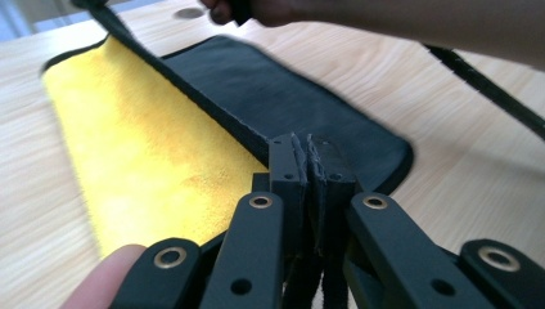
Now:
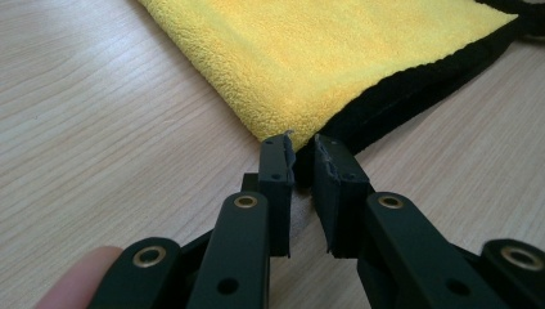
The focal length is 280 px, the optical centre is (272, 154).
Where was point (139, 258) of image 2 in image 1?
on the gripper
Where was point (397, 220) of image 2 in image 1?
on the gripper
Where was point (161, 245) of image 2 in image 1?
on the gripper
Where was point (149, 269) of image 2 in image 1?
on the gripper
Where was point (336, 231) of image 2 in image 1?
on the gripper
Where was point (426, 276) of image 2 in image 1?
on the gripper
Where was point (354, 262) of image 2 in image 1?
on the gripper
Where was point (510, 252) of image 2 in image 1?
on the gripper
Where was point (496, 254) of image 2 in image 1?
on the gripper
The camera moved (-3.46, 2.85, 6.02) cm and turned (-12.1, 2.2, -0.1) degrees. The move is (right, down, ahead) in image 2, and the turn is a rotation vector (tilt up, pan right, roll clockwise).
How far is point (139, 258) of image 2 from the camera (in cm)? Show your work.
In image 1: it moves with the camera, so can't triangulate
Estimated depth ≈ 5.8 cm
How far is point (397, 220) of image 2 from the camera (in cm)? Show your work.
In image 1: it moves with the camera, so can't triangulate
Estimated depth ≈ 6.5 cm
